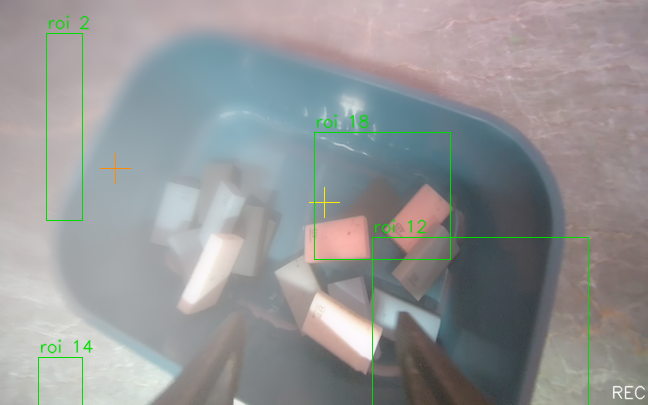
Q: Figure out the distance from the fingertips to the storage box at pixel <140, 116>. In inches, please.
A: 6.4 inches
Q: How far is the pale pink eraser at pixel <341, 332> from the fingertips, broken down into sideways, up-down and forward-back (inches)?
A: right: 0.5 inches, then down: 1.6 inches, then forward: 1.1 inches
